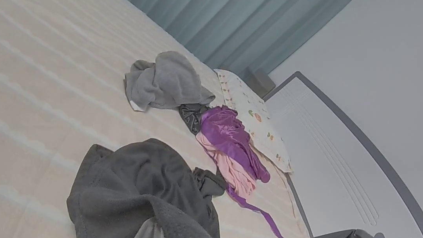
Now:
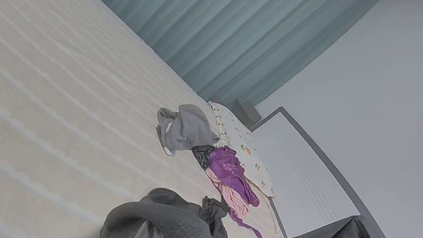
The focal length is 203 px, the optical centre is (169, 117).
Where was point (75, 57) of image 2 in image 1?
[23, 5]
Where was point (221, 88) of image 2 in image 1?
[229, 56]
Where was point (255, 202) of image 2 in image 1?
[265, 177]
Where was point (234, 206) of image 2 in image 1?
[234, 181]
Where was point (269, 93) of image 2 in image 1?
[283, 59]
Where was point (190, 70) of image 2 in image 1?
[191, 38]
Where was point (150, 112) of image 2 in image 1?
[119, 63]
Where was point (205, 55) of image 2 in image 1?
[208, 20]
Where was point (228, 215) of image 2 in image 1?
[226, 194]
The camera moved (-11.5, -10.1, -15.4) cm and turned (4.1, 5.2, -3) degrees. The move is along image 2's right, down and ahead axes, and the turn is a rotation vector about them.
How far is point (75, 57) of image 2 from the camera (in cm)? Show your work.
In image 1: (23, 5)
Lens distortion: too large to triangulate
Depth ≈ 54.2 cm
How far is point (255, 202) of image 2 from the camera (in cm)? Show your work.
In image 1: (265, 177)
Lens distortion: too large to triangulate
Depth ≈ 72.8 cm
